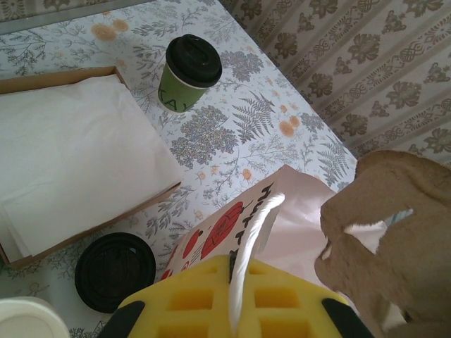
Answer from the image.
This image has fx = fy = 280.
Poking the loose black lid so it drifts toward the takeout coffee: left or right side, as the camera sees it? left
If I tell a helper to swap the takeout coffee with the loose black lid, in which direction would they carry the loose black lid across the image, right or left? right
